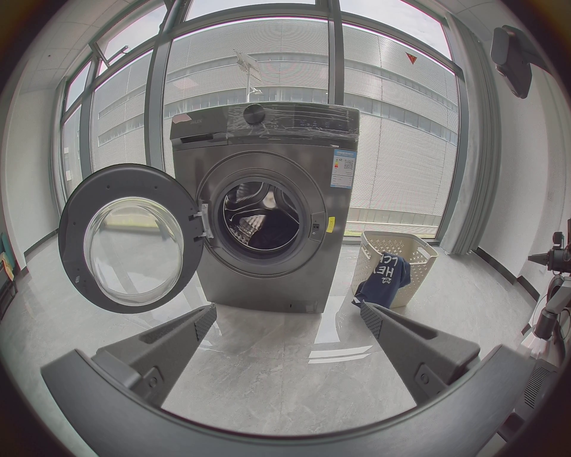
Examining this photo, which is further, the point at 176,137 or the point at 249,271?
the point at 249,271

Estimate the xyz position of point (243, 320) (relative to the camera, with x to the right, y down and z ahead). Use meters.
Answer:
(-0.192, 0.427, 0.635)

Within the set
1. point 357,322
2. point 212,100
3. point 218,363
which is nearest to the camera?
point 218,363

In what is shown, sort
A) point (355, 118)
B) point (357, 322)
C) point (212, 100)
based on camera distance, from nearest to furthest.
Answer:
point (355, 118), point (357, 322), point (212, 100)

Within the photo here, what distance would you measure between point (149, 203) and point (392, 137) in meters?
1.570

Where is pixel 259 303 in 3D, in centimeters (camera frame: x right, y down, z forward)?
(-11.9, 34.6, 66.0)

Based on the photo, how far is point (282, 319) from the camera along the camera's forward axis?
0.656 meters

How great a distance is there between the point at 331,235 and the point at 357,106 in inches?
43.72

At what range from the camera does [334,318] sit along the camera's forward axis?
0.662 meters

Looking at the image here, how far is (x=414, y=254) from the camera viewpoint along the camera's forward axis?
71.7 centimetres

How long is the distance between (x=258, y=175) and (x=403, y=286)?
78.9 centimetres

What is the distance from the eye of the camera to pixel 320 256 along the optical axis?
0.532m

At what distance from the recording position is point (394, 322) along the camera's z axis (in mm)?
61

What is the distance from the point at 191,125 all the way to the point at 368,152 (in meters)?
1.211

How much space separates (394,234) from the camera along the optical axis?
75.7 centimetres

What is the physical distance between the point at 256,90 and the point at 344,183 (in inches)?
41.88

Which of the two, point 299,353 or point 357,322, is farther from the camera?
point 357,322

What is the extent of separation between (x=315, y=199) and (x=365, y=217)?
1.057 meters

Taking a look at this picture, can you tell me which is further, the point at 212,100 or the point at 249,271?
the point at 212,100

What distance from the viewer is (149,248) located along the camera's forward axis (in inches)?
12.87

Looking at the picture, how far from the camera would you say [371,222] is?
52.02 inches

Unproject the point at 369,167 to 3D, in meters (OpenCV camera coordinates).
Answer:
(0.689, -0.499, 1.118)

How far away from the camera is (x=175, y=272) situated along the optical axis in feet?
1.204
